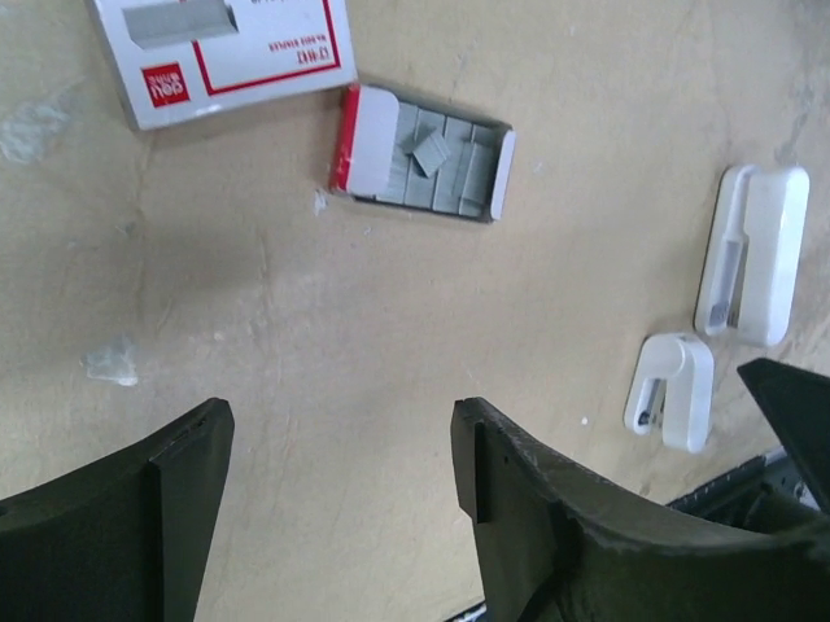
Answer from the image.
Robot, how far forward along the gripper's pointing direction is the white bar-shaped stapler @ (669, 401) from your fingertips?
Answer:
It's 9.7 centimetres.
For the box @ (210, 57), what's the left/right correction for the gripper?
Answer:
3.8 centimetres left, roughly.
Am I to the right of the white bar-shaped stapler @ (669, 401), meaning I should slide left? Answer yes or no.
Answer:
No
